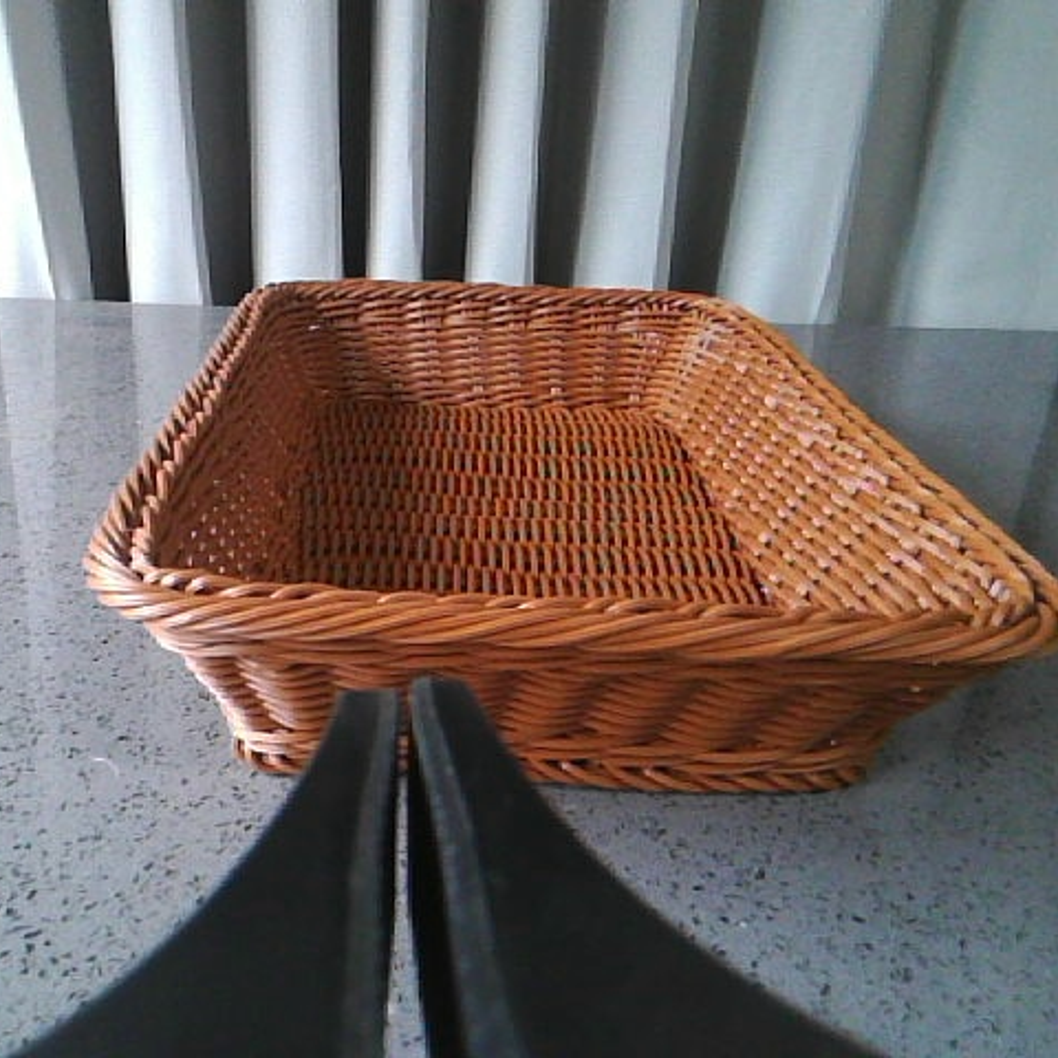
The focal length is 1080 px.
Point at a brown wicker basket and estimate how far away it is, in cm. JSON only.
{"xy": [594, 505], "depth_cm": 44.6}
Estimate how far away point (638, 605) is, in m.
0.252
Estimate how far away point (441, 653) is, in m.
0.248
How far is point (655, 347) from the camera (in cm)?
54.9
